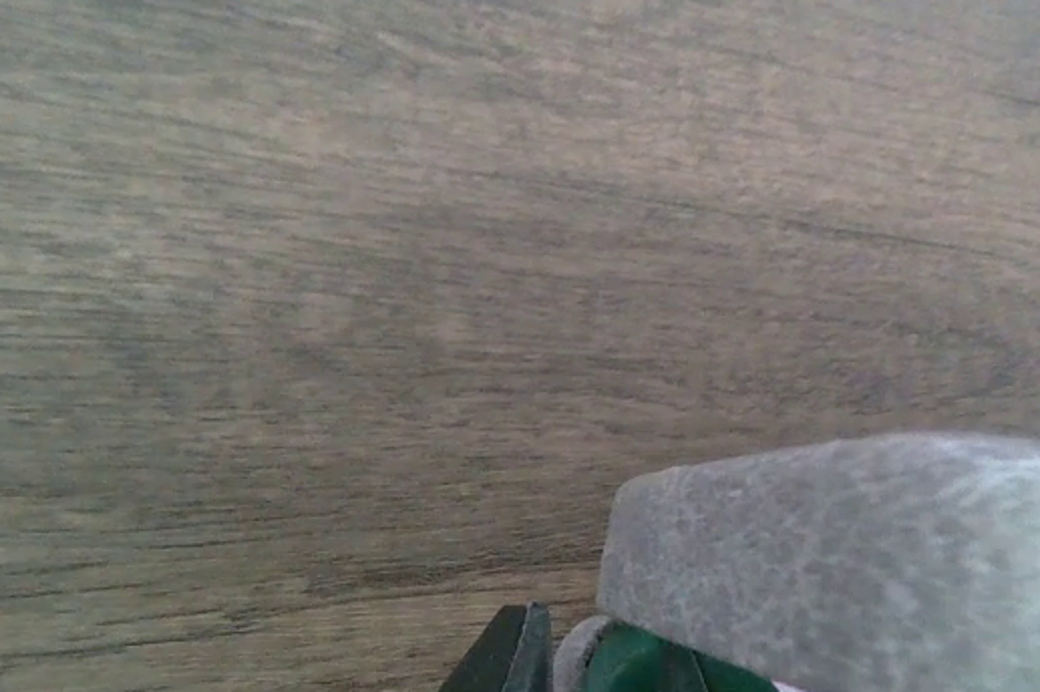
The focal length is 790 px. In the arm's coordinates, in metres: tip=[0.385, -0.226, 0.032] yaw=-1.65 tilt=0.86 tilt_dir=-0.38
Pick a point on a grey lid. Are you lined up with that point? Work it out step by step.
Grey lid: at (958, 582)
Where the gripper would land, going straight down: (606, 650)
Offset right in the image ≈ 0.003 m
Offset up in the image ≈ 0.002 m
Image right, in the arm's axes = (cos(yaw), sin(yaw)) = (cos(-1.65), sin(-1.65)) = (-0.079, -0.997)
Image up, in the arm's axes = (-sin(yaw), cos(yaw)) = (0.997, -0.079)
Move = offset right · image right + offset up · image up = 0.003 · (-0.079, -0.997) + 0.002 · (0.997, -0.079) = (0.002, -0.003) m
Goal = tip + move = (0.385, -0.226) + (0.002, -0.003) = (0.387, -0.229) m
Distance to move = √(0.002² + (-0.003)²) = 0.004 m
Lined up (within 0.02 m)? 0.004 < 0.02, so yes
